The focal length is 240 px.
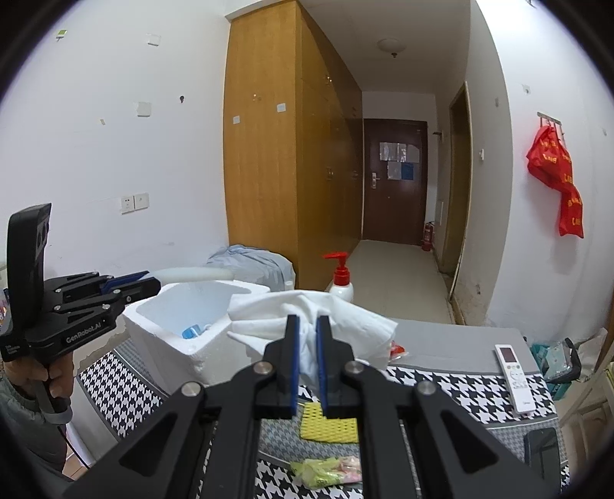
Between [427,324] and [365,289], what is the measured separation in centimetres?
180.4

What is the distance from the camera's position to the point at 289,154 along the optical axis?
135.7 cm

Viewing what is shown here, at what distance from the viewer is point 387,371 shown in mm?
373

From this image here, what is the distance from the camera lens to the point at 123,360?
36.2 centimetres

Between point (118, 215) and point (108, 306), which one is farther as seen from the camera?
point (118, 215)

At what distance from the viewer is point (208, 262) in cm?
153.7

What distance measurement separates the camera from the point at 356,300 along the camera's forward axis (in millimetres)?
2068

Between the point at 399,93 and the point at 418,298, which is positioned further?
the point at 399,93

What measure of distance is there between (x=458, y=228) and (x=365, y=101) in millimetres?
2504

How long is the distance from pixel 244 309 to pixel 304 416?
0.794ft

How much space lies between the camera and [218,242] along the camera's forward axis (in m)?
1.65

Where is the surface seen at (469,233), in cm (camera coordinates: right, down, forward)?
(134.2, -23.3, 161.0)

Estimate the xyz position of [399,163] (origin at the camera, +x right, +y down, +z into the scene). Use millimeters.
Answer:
(1444, -1532, 3273)

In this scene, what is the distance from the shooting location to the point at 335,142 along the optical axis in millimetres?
2060

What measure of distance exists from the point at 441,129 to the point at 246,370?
367.0 cm

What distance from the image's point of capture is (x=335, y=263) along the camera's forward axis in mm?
2530

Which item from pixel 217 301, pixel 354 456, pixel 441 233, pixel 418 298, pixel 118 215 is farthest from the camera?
pixel 441 233
